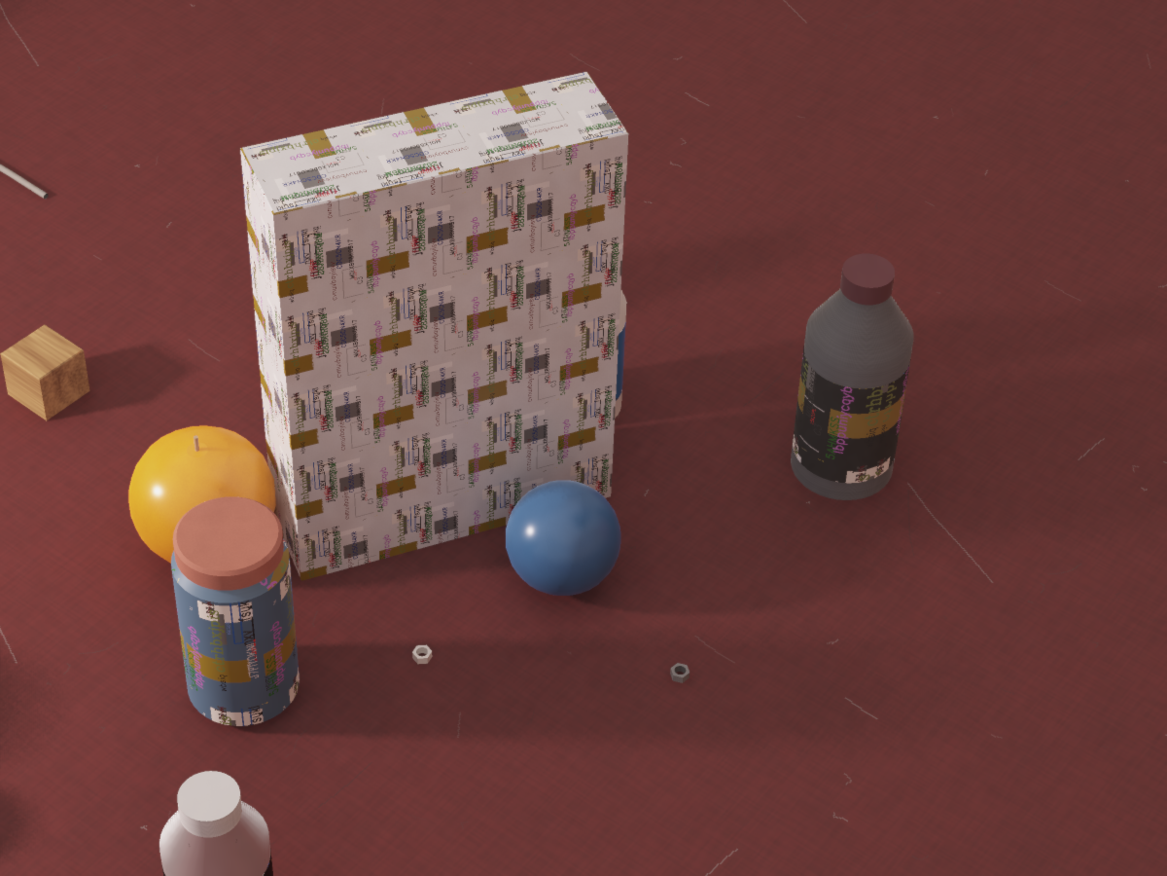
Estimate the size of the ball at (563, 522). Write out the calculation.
True span ≈ 6.5 cm
Endpoints: (563, 480), (563, 595)
Span in pixels = 595 - 480 = 115 px
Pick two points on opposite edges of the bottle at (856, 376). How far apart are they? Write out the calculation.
True span ≈ 6.1 cm
Endpoints: (802, 369), (906, 384)
Span in pixels = √((906 - 802)² + (384 - 369)²) = 105 px
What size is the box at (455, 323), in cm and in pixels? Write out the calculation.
True span ≈ 20.5 cm
Endpoints: (260, 366), (621, 287)
Span in pixels = √((621 - 260)² + (366 - 287)²) = 370 px
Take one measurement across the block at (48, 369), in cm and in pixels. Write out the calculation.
True span ≈ 5.6 cm
Endpoints: (10, 395), (81, 348)
Span in pixels = √((81 - 10)² + (395 - 348)²) = 85 px
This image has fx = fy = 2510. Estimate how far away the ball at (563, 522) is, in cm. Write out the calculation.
Depth = focal length × true span / span in pixels = 2510 × 6.5 / 115 = 141.9 cm
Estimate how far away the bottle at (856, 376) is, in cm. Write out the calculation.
Depth = focal length × true span / span in pixels = 2510 × 6.1 / 105 = 145.8 cm
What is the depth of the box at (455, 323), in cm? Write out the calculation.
Depth = focal length × true span / span in pixels = 2510 × 20.5 / 370 = 139.1 cm
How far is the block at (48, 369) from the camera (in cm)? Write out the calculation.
Depth = focal length × true span / span in pixels = 2510 × 5.6 / 85 = 165.4 cm
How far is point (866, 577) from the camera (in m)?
1.477
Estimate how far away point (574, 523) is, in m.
1.416
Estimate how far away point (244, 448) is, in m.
1.441
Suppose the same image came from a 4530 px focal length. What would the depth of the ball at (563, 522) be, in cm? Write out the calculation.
Depth = focal length × true span / span in pixels = 4530 × 6.5 / 115 = 256.0 cm
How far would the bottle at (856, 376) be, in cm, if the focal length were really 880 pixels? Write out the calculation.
Depth = focal length × true span / span in pixels = 880 × 6.1 / 105 = 51.1 cm
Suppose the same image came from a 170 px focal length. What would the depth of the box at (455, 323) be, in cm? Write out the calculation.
Depth = focal length × true span / span in pixels = 170 × 20.5 / 370 = 9.4 cm
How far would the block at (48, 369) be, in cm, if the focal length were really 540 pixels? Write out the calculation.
Depth = focal length × true span / span in pixels = 540 × 5.6 / 85 = 35.6 cm
